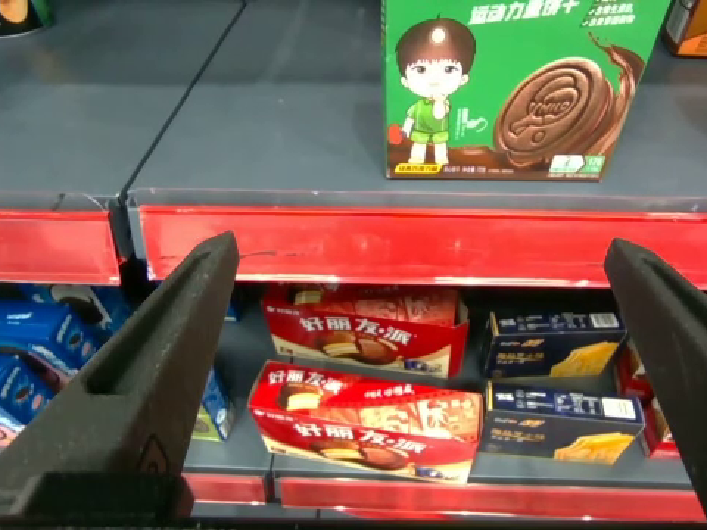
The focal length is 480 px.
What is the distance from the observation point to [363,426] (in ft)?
1.561

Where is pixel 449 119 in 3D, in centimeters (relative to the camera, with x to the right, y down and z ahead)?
(4.5, -6.8, 22.0)

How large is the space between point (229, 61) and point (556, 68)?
0.843 feet

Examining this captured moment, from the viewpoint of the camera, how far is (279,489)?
1.818 feet

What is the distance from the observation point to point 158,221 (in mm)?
272

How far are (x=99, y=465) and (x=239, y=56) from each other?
1.187ft

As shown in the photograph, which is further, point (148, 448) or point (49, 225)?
point (49, 225)

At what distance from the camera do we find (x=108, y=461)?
6.8cm

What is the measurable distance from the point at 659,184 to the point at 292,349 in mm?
482

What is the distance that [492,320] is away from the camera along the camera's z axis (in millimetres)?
553

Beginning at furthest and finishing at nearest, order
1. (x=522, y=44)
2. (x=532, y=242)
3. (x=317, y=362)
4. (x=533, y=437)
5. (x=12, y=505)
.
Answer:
1. (x=317, y=362)
2. (x=533, y=437)
3. (x=532, y=242)
4. (x=522, y=44)
5. (x=12, y=505)

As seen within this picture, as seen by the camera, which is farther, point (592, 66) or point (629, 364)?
point (629, 364)

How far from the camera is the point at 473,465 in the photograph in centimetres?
51.1

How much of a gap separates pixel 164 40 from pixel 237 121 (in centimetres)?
15.4

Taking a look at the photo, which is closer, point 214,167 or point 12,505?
point 12,505

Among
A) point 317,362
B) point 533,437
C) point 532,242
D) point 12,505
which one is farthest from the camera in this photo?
point 317,362

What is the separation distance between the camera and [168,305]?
0.318 feet

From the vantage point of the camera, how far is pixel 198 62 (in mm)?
369

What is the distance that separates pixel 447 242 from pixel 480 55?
0.309 feet

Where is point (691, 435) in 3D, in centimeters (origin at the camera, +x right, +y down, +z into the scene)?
(6.2, 3.1, 8.2)

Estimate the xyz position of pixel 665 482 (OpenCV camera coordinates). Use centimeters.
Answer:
(33.4, 23.4, 48.7)

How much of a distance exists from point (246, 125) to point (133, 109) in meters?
0.084

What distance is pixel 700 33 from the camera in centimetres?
30.2
